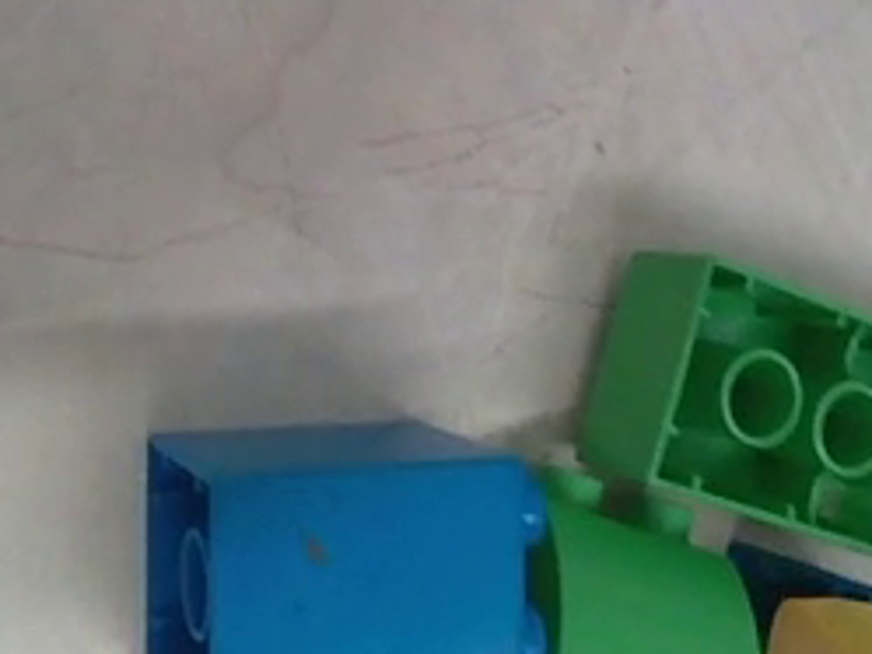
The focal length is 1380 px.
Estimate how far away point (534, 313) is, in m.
0.199
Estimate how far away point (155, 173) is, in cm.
18.1
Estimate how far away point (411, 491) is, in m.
0.157
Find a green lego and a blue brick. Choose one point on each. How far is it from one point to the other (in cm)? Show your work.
Green lego: at (744, 396), depth ≈ 19.1 cm
Blue brick: at (330, 592), depth ≈ 15.3 cm
Offset in the image plane ≈ 6.0 cm
Depth offset = 19.1 - 15.3 = 3.8 cm
Straight-line distance = √(offset in the image plane² + depth offset²) = √(6.0² + 3.8²) = 7.1 cm
